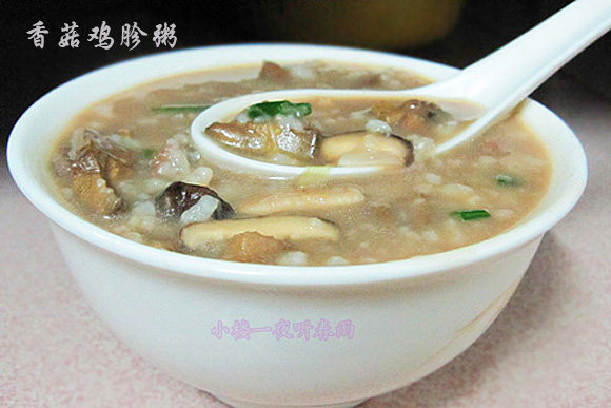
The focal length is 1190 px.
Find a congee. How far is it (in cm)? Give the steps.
Position in the image: (307, 209)
Endpoints: (50, 158), (547, 179)
Apparent size = sqrt((547 - 50)**2 + (179 - 158)**2) = 497 px
True size ~ 12.0 cm
Distance = focal length * true size / apparent size = 1190 * 12.0 / 497 = 28.7 cm
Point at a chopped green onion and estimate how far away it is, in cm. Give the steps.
Position in the image: (279, 109)
Endpoints: (247, 110), (311, 109)
Apparent size = sqrt((311 - 247)**2 + (110 - 109)**2) = 64 px
True size ~ 1.6 cm
Distance = focal length * true size / apparent size = 1190 * 1.6 / 64 = 29.8 cm
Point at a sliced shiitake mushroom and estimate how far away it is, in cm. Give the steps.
Position in the image: (258, 226)
Endpoints: (180, 232), (336, 228)
Apparent size = sqrt((336 - 180)**2 + (232 - 228)**2) = 156 px
True size ~ 3.4 cm
Distance = focal length * true size / apparent size = 1190 * 3.4 / 156 = 25.9 cm
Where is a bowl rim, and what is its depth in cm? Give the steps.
Position in the image: (286, 271)
Endpoints: (16, 182), (551, 225)
Apparent size = sqrt((551 - 16)**2 + (225 - 182)**2) = 537 px
True size ~ 10.9 cm
Distance = focal length * true size / apparent size = 1190 * 10.9 / 537 = 24.2 cm
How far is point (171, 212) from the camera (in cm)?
26.8
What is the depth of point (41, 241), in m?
0.38
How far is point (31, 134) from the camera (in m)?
0.30
